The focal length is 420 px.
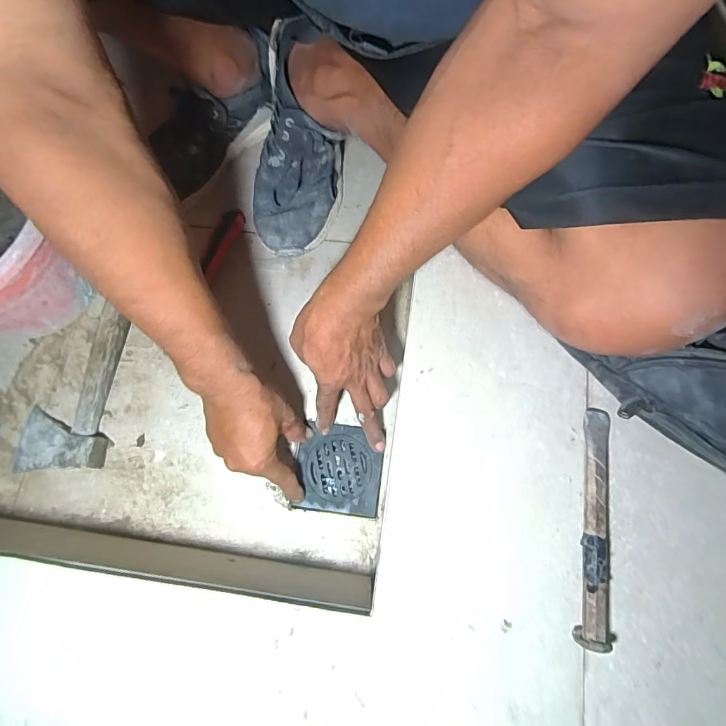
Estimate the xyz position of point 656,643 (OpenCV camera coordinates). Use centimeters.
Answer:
(23.7, 22.6, 34.0)

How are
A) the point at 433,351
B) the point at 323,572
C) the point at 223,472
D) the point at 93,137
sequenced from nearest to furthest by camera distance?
1. the point at 93,137
2. the point at 433,351
3. the point at 323,572
4. the point at 223,472

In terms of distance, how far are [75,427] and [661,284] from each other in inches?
23.08

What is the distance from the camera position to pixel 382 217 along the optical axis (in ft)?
1.027

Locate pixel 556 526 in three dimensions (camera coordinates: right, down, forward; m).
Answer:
(0.166, 0.141, 0.362)

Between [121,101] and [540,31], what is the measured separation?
0.833ft

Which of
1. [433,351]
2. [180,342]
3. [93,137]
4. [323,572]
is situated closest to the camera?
[93,137]

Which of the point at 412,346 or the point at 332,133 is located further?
the point at 332,133

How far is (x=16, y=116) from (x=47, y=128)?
1.5 centimetres

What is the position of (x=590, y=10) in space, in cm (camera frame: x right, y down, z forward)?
(10.1, -15.6, 18.7)

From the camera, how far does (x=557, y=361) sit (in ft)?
1.308

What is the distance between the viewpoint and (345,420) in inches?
19.98

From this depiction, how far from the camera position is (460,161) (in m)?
0.259

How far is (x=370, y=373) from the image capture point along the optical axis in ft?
1.448

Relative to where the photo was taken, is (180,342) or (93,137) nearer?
(93,137)

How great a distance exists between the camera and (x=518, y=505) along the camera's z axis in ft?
1.213

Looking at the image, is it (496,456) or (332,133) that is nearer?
(496,456)

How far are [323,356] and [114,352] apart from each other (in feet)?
0.961

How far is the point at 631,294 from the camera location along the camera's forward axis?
285 millimetres

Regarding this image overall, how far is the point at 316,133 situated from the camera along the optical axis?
0.461 m

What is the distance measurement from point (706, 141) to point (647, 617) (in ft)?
1.173

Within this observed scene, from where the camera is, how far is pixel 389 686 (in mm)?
334

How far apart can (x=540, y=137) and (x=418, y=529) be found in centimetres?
30.3
